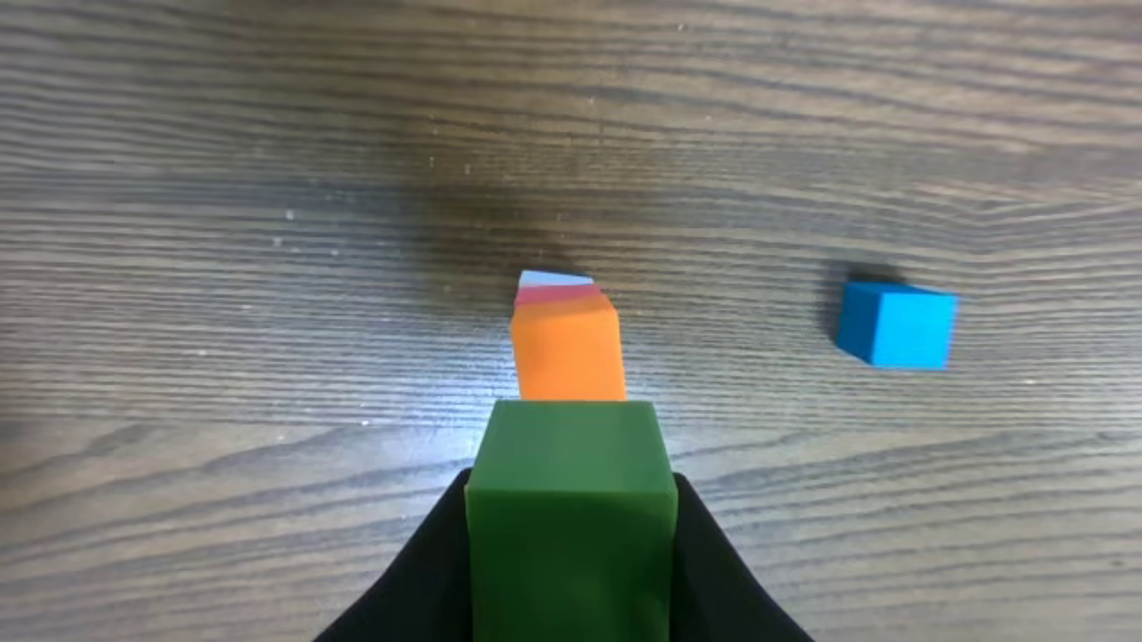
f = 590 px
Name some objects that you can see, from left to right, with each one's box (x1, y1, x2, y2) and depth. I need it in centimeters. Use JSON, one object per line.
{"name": "orange block", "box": [512, 294, 626, 401], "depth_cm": 15.5}
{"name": "pink block", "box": [514, 284, 601, 307], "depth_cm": 17.8}
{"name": "light blue block", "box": [519, 269, 594, 287], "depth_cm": 20.8}
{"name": "blue cube", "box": [837, 282, 958, 369], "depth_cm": 19.8}

